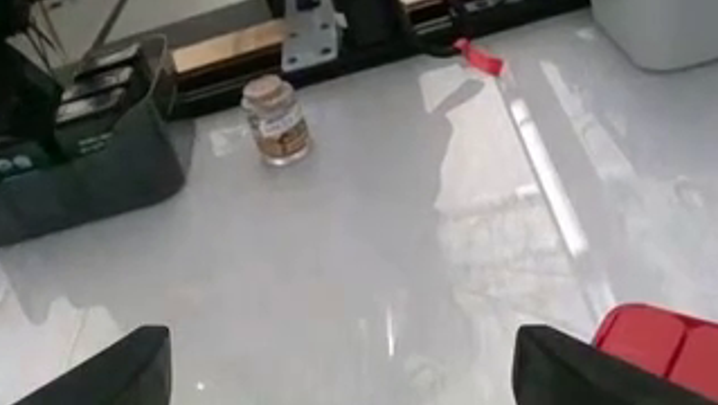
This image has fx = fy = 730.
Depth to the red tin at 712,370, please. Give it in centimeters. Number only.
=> 23.2
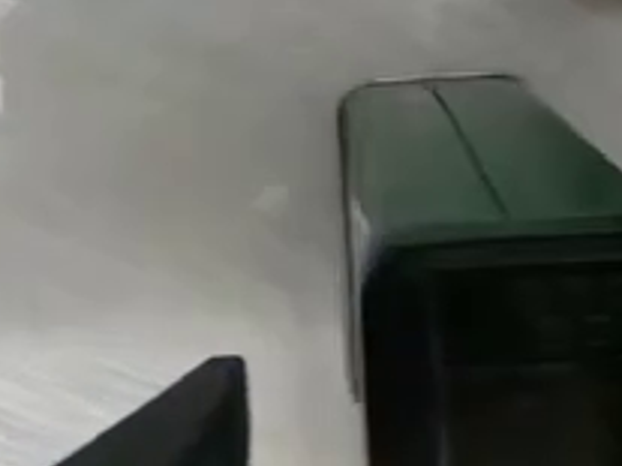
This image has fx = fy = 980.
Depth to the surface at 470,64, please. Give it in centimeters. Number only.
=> 16.4
